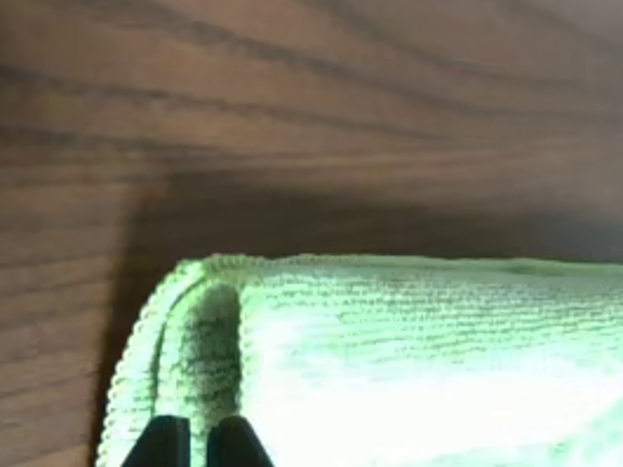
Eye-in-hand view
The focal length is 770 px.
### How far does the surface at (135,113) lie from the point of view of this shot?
~6.2 inches.

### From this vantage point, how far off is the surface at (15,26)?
~5.3 inches.

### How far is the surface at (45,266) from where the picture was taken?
~5.6 inches.

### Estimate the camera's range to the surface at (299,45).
~7.6 inches.

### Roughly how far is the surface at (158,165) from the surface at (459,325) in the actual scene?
~3.1 inches.

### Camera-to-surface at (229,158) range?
~6.9 inches.

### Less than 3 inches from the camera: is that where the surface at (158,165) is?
No.

